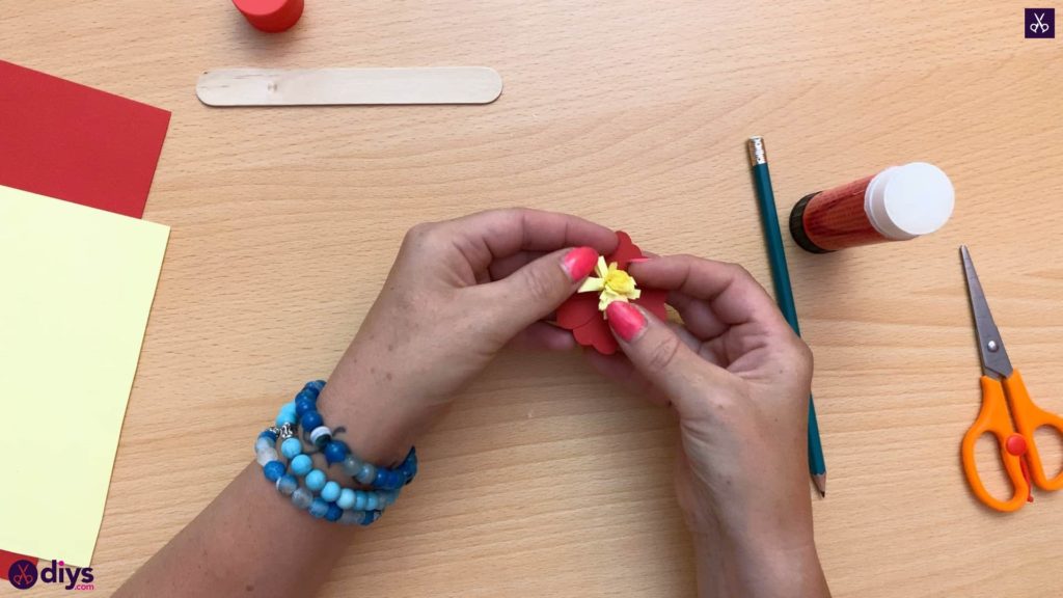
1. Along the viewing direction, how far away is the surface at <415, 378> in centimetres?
Around 31.8cm.
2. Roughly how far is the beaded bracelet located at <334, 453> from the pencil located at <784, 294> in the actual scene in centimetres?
Around 22.4cm.
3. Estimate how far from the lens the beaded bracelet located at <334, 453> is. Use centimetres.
Around 31.2cm.
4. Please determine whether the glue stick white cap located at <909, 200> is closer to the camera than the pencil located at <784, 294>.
Yes.
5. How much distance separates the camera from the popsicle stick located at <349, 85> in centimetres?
Around 38.0cm.
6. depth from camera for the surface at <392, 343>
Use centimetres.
Around 32.3cm.
